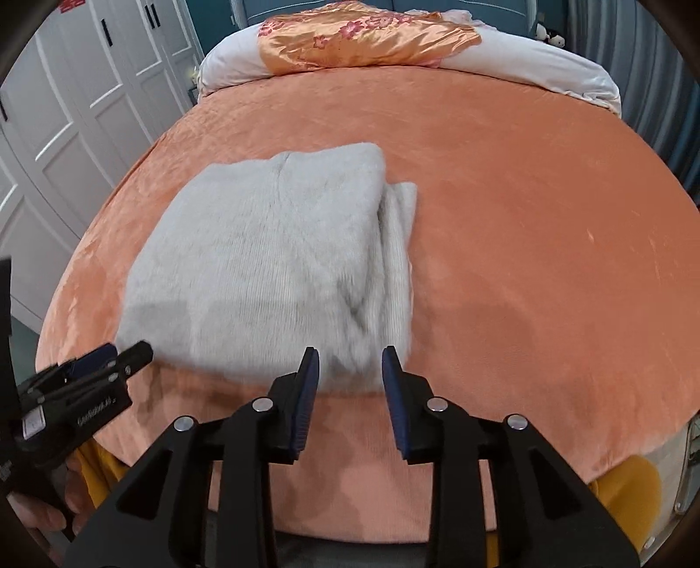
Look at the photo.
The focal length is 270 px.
Query: How far is it from the surface at (332, 287) over to the surface at (194, 95) in centimeters? No need to be exact. Number only.
Result: 199
Query: How far is it from the surface at (149, 407) over to the surface at (406, 105) in centimeters? No need to be exact. Number only.
Result: 60
Query: How far is it from the surface at (249, 396) over to the surface at (385, 432) in centimeters? No need to be exact. Number only.
Result: 11
